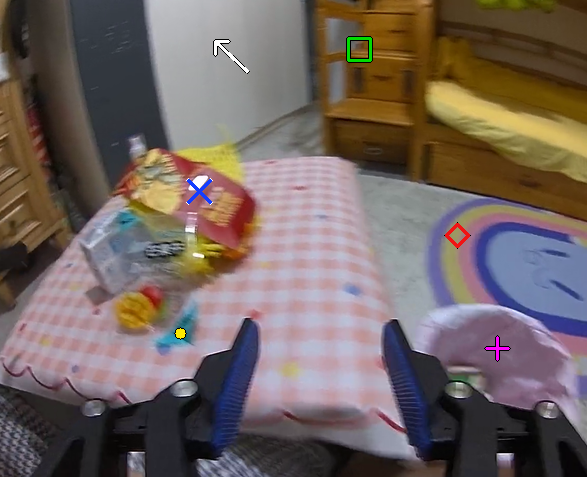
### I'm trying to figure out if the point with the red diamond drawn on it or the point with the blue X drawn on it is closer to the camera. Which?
The point with the blue X drawn on it.

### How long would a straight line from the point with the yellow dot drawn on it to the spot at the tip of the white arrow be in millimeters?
About 1665 millimeters.

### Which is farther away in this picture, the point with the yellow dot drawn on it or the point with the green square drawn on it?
The point with the green square drawn on it.

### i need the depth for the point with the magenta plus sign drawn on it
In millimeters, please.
About 438 millimeters.

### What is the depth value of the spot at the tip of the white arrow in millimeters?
About 1435 millimeters.

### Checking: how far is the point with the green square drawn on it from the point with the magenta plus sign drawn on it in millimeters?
About 1869 millimeters.

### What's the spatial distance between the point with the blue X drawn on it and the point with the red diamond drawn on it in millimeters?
About 956 millimeters.

